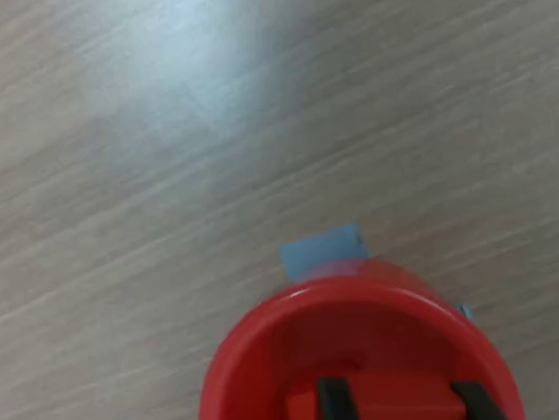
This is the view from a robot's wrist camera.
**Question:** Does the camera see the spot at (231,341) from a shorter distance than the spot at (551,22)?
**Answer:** Yes.

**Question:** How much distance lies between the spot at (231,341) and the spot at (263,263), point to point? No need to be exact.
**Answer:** About 7 centimeters apart.

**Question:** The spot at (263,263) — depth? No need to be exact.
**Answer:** It's roughly 27 centimeters from the lens.

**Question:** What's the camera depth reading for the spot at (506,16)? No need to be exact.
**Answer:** I'd estimate 24 centimeters.

